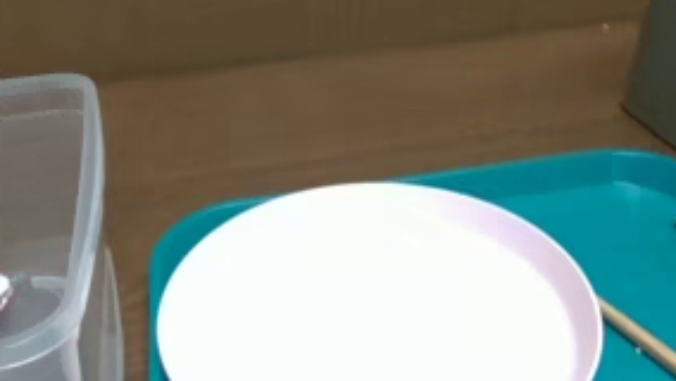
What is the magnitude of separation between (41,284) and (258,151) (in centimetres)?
16.9

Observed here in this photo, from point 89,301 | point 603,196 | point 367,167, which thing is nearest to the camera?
point 89,301

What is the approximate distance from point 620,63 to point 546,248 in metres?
0.29

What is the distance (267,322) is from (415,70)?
0.30 meters

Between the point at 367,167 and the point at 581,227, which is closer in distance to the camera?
the point at 581,227

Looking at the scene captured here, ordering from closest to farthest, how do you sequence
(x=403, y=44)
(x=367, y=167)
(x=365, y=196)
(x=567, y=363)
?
(x=567, y=363) → (x=365, y=196) → (x=367, y=167) → (x=403, y=44)

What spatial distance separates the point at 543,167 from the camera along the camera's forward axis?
1.439ft

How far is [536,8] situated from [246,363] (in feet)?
1.46

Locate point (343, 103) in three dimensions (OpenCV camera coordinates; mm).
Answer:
(4, -62, 549)

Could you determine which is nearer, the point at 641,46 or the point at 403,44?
the point at 641,46

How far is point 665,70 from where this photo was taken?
1.592 feet

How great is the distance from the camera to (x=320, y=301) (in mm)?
360

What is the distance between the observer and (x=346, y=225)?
39.7 cm

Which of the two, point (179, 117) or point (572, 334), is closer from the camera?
point (572, 334)

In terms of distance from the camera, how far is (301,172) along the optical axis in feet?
1.54

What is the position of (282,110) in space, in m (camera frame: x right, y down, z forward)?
(-0.040, -0.056, 0.544)

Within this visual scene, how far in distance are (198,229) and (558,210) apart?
0.633 feet

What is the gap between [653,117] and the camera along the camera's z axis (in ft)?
1.65

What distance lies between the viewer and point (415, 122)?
52.5 cm

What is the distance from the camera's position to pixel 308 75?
59.5 centimetres

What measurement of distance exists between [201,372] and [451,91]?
32.2 cm

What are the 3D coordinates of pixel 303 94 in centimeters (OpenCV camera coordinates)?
(-2.6, -7.1, 56.6)

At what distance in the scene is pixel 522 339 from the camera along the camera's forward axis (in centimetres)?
33.2
